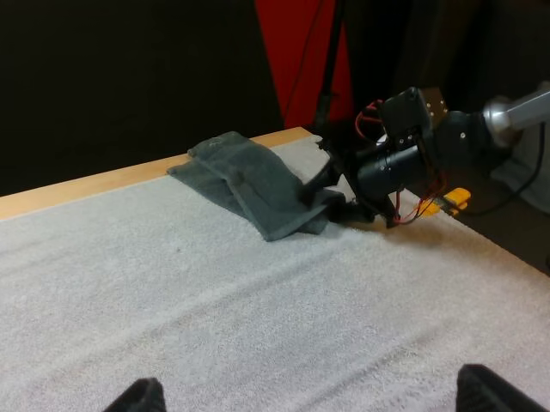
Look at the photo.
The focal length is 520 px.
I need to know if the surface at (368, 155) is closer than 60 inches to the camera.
yes

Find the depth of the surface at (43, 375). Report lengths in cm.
about 47.0 centimetres

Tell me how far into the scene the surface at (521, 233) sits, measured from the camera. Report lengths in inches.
about 43.5 inches

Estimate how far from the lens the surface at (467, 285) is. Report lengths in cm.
about 63.7 centimetres

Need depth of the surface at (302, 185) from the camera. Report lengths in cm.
about 77.1 centimetres

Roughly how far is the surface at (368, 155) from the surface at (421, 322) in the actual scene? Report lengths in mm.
about 206 millimetres

